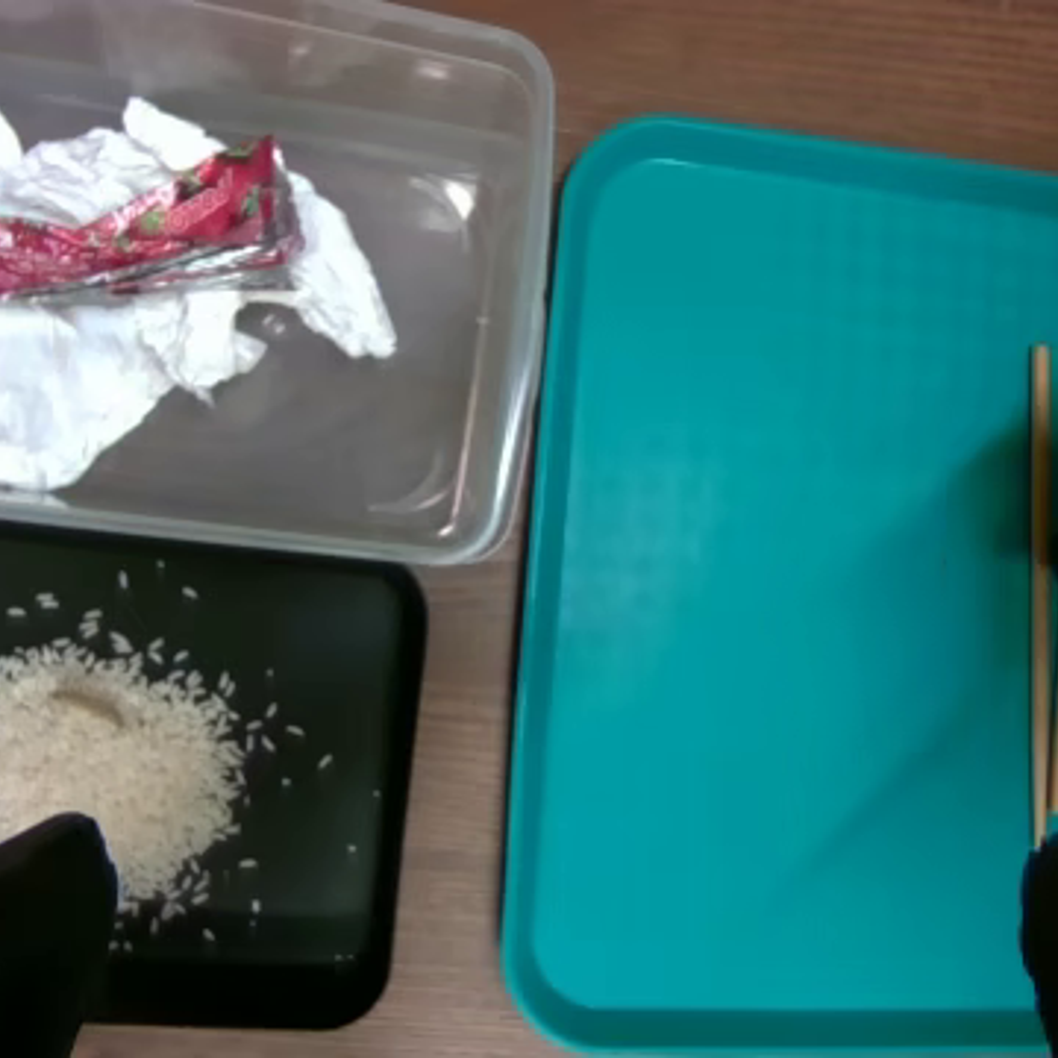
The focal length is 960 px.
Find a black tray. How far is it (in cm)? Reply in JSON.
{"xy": [307, 627], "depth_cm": 40.7}
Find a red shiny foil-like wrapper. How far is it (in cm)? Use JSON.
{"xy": [221, 216], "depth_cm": 36.4}
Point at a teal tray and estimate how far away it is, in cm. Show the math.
Position in the image: (768, 853)
Edge pixels: (526, 573), (1027, 620)
Apparent span = sqrt((1027 - 526)**2 + (620 - 573)**2) = 503 px
Actual span ~ 24.4 cm
Depth = focal length * actual span / apparent span = 960 * 24.4 / 503 = 46.6 cm
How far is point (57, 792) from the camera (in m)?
0.386
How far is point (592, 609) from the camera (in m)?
0.427
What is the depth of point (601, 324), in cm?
43.2
